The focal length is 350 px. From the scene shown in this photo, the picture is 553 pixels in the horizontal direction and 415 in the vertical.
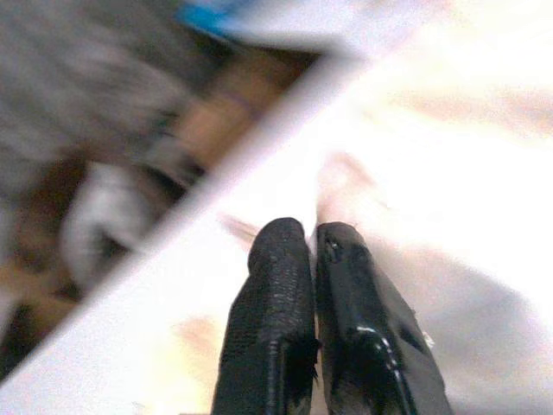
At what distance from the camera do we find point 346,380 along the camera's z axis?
0.061 meters

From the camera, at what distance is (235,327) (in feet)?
0.208

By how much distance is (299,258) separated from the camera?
7.4 centimetres

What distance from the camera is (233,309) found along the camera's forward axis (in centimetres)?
6.8

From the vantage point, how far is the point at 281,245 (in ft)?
0.253

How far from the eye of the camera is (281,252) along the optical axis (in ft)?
0.244

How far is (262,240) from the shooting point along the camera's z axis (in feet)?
0.265
